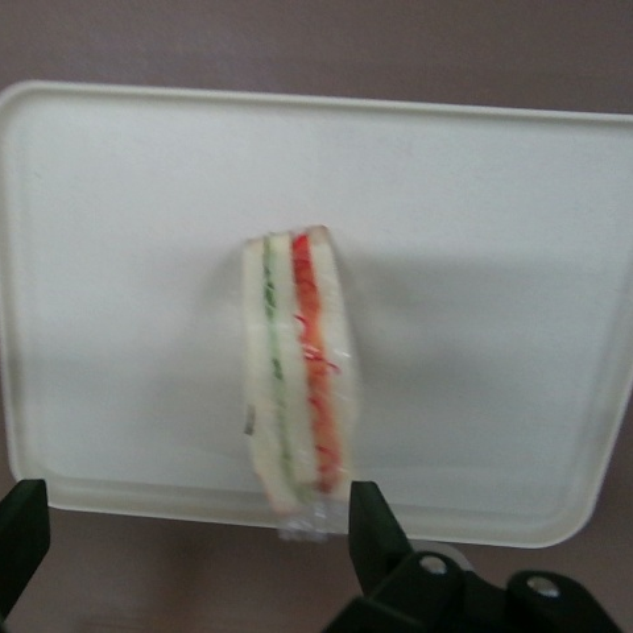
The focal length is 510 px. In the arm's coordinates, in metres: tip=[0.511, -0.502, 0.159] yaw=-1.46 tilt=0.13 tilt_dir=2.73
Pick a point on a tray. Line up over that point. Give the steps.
Tray: pixel (496, 231)
Spot straight below the gripper: (235, 339)
Error right in the image ≈ 0.147 m
Error up in the image ≈ 0.065 m
Image right, in the arm's axes = (cos(yaw), sin(yaw)) = (cos(-1.46), sin(-1.46)) = (0.111, -0.994)
Image up, in the arm's axes = (-sin(yaw), cos(yaw)) = (0.994, 0.111)
Move = error right × image right + error up × image up = 0.147 × (0.111, -0.994) + 0.065 × (0.994, 0.111) = (0.081, -0.139) m
Goal = tip + move = (0.511, -0.502) + (0.081, -0.139) = (0.592, -0.641) m
Length of the move = √(0.081² + (-0.139)²) = 0.161 m
Already lined up (within 0.02 m)? 0.161 ≥ 0.02, so no
